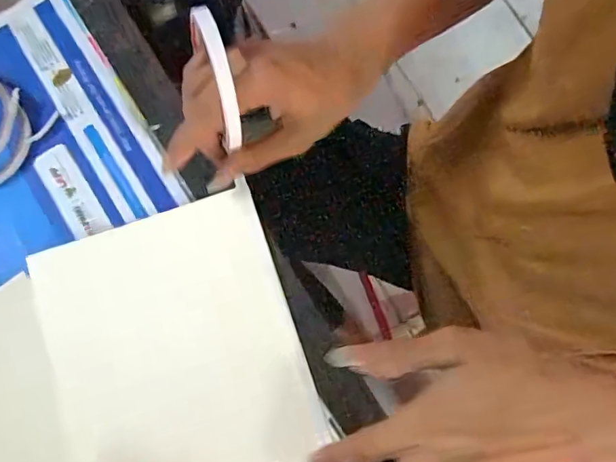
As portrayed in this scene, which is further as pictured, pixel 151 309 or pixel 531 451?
pixel 151 309

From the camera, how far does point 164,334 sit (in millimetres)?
363

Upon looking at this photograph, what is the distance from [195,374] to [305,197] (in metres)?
0.28

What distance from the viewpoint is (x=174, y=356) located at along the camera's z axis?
357 millimetres

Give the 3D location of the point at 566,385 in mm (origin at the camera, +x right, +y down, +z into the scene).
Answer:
(132, 79, 263)

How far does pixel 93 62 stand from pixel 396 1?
9.12 inches

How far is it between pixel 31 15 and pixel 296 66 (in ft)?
0.77

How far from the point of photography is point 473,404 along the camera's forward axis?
0.27m

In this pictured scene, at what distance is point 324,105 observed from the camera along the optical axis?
31.8 centimetres

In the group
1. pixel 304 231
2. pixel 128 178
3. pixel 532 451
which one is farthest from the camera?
pixel 304 231

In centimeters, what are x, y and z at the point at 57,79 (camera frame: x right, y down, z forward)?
(-19.1, -11.5, 36.3)

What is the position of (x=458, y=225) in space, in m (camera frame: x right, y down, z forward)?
(0.150, -0.005, 0.506)

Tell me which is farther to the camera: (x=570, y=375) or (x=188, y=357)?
(x=188, y=357)

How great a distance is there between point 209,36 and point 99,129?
0.392 ft

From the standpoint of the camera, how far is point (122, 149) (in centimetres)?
35.3

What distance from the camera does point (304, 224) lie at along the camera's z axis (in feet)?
1.91

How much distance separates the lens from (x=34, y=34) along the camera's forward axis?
1.219 feet

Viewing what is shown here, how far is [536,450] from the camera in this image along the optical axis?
26.1 centimetres

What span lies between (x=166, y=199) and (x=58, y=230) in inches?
3.18

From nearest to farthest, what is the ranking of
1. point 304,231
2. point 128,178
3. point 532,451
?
point 532,451 → point 128,178 → point 304,231

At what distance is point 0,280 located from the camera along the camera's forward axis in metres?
0.34

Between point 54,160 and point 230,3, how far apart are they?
1.529ft
